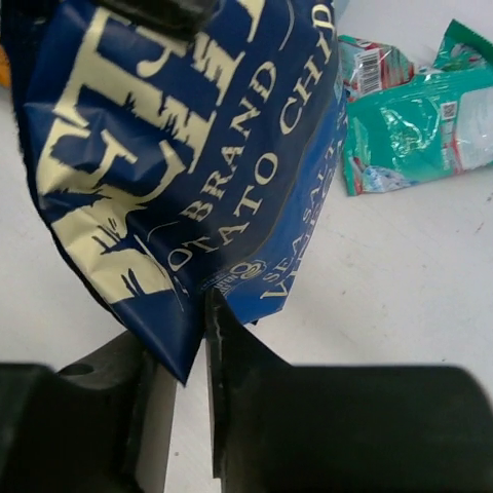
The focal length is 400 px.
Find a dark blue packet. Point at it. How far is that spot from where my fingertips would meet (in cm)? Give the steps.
Where the fingertips would meet: at (193, 297), depth ≈ 14.9 cm
Dark blue packet: at (180, 158), depth ≈ 8.3 cm
Forward = object depth - fingertip depth = 8.3 - 14.9 = -6.6 cm
Right of the fingertips ≈ 0.0 cm
Down from the fingertips ≈ -3.6 cm
Straight-line distance = √(forward² + right² + down²) = √((-6.6)² + 0.0² + (-3.6)²) = 7.5 cm
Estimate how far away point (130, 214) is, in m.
0.085
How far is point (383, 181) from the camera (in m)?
0.317
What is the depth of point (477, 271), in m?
0.304
